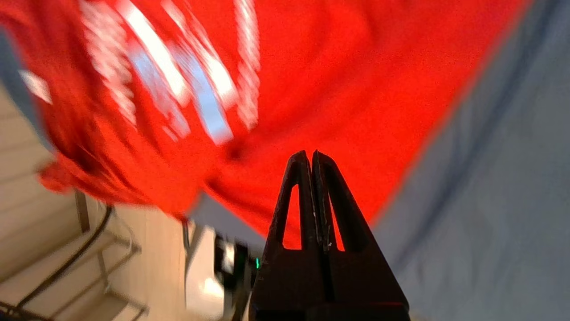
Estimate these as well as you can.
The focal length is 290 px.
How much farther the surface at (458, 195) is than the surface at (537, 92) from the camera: 4.3 centimeters.
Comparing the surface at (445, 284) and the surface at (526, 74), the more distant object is the surface at (445, 284).
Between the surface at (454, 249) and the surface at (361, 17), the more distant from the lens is the surface at (454, 249).
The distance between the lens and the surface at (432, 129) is 22.3 centimeters.
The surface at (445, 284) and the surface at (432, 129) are 16.5 centimeters apart.
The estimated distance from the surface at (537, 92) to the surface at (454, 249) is 14.7 centimeters.
